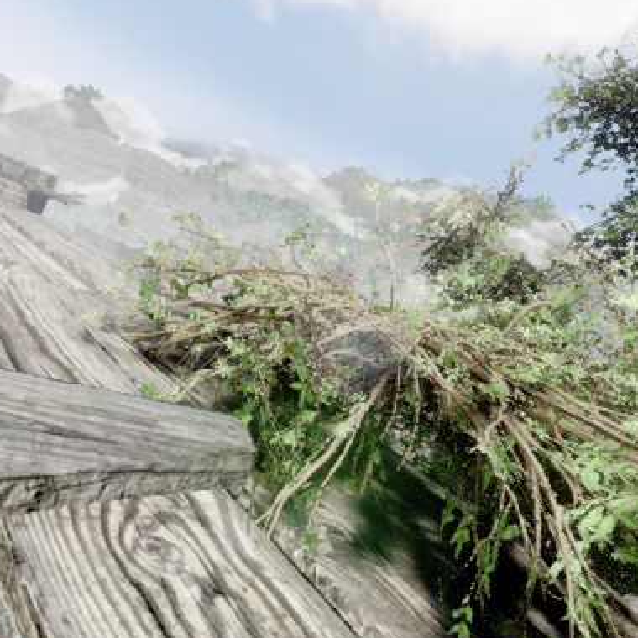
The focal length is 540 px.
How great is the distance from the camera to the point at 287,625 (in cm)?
111

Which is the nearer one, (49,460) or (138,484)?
(49,460)

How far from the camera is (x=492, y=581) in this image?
168 centimetres

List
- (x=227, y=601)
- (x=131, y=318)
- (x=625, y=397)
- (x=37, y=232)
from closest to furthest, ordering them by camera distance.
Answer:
(x=227, y=601) < (x=625, y=397) < (x=131, y=318) < (x=37, y=232)

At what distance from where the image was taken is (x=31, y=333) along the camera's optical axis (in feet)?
6.20

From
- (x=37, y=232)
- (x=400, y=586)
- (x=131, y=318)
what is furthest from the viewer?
(x=37, y=232)

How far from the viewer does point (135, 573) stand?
1.07m

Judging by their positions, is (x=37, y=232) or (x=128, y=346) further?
(x=37, y=232)

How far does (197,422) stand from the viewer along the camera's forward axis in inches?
63.2

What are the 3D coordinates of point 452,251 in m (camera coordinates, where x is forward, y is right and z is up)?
(8.54, 2.22, 1.14)

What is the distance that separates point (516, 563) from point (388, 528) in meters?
0.50

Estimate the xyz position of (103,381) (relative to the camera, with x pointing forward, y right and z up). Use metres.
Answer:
(1.78, -0.65, -0.18)

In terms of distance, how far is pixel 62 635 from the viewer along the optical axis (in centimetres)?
89

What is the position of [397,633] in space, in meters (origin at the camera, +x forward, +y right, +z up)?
(1.23, 0.18, -0.67)

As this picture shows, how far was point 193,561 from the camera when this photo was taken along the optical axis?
1168mm

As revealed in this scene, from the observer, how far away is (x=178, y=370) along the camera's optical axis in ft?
7.57

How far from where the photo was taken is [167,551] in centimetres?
116

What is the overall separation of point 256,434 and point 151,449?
65cm

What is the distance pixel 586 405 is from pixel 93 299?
233 centimetres

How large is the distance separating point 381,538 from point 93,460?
86 cm

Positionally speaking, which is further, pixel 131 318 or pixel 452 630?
pixel 131 318

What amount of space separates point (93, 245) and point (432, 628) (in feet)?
13.7

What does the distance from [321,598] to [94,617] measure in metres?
0.48
